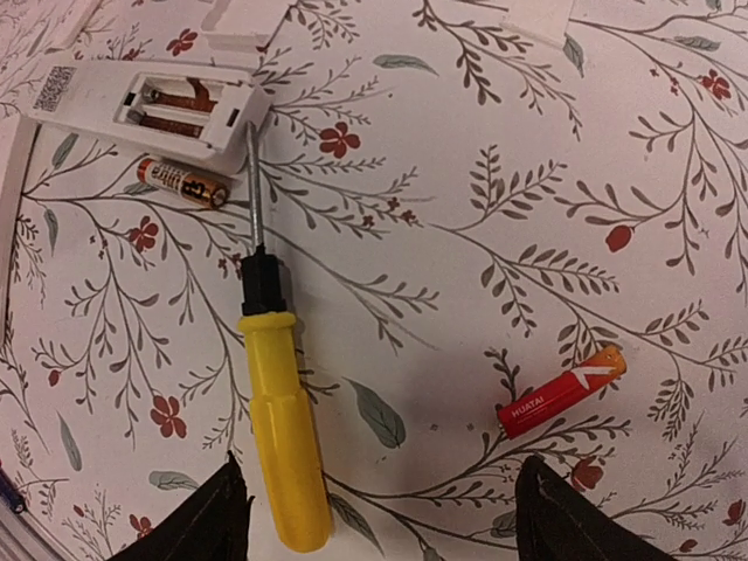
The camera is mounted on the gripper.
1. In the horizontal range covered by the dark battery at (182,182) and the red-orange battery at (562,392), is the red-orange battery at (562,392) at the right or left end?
Right
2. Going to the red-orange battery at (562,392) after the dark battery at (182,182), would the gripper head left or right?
Right
